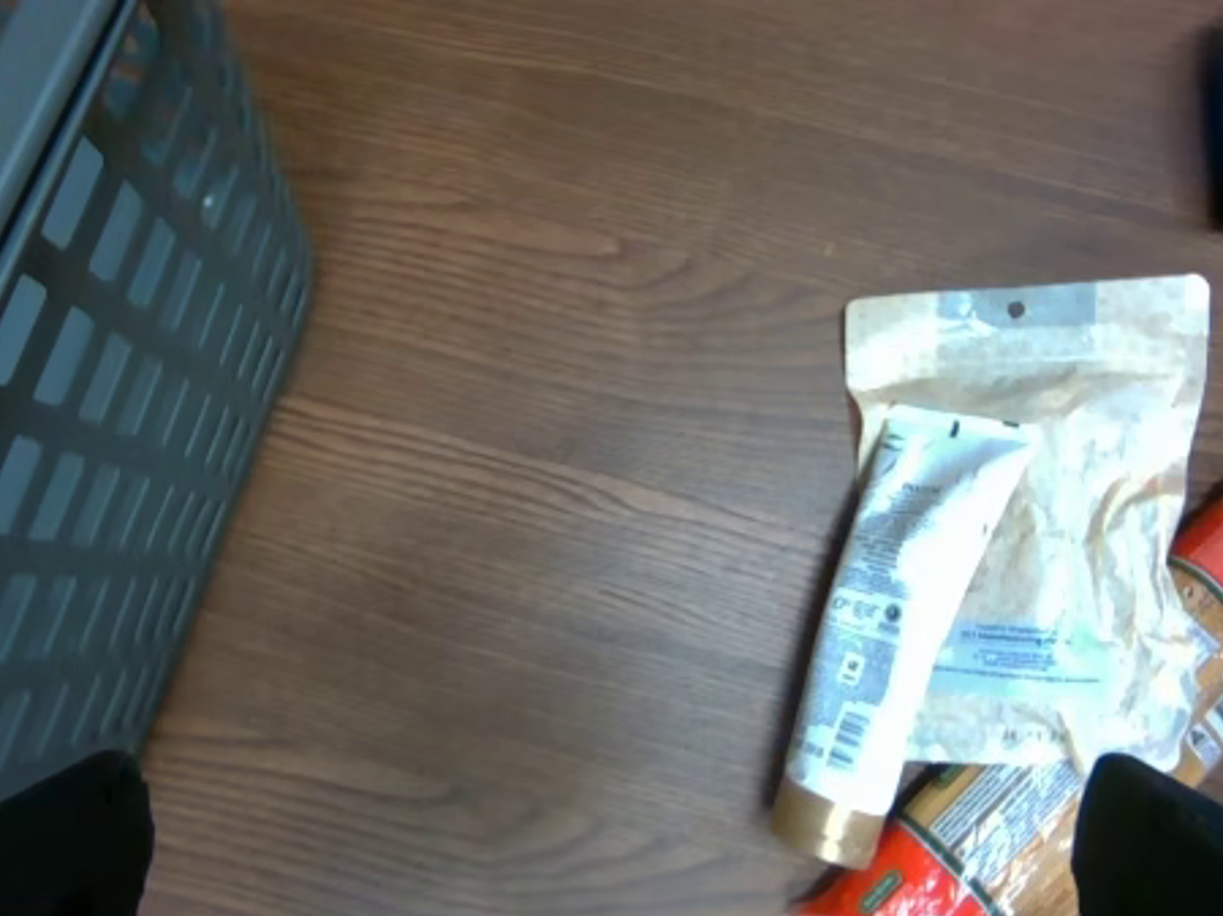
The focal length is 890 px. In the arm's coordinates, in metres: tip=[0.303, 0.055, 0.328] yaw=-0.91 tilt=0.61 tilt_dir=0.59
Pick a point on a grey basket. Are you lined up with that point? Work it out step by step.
Grey basket: at (20, 240)
Spot straight below the gripper: (567, 670)
Error right in the picture ≈ -0.119 m
Error up in the picture ≈ 0.099 m
Picture right, in the arm's axes = (cos(yaw), sin(yaw)) = (cos(-0.91), sin(-0.91)) = (0.614, -0.790)
Picture up, in the arm's axes = (-sin(yaw), cos(yaw)) = (0.790, 0.614)
Move = error right × picture right + error up × picture up = -0.119 × (0.614, -0.790) + 0.099 × (0.790, 0.614) = (0.005, 0.155) m
Target = tip + move = (0.303, 0.055) + (0.005, 0.155) = (0.308, 0.210) m
Distance to move = √(0.005² + 0.155²) = 0.155 m
Lined up (within 0.02 m)? 0.155 ≥ 0.02, so no
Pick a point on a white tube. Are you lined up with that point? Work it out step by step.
White tube: at (952, 458)
Spot straight below the gripper: (567, 670)
Error right in the picture ≈ 0.176 m
Error up in the picture ≈ 0.100 m
Picture right, in the arm's axes = (cos(yaw), sin(yaw)) = (cos(-0.91), sin(-0.91)) = (0.614, -0.790)
Picture up, in the arm's axes = (-sin(yaw), cos(yaw)) = (0.790, 0.614)
Move = error right × picture right + error up × picture up = 0.176 × (0.614, -0.790) + 0.100 × (0.790, 0.614) = (0.187, -0.078) m
Target = tip + move = (0.303, 0.055) + (0.187, -0.078) = (0.490, -0.023) m
Distance to move = √(0.187² + (-0.078)²) = 0.203 m
Lined up (within 0.02 m)? 0.203 ≥ 0.02, so no
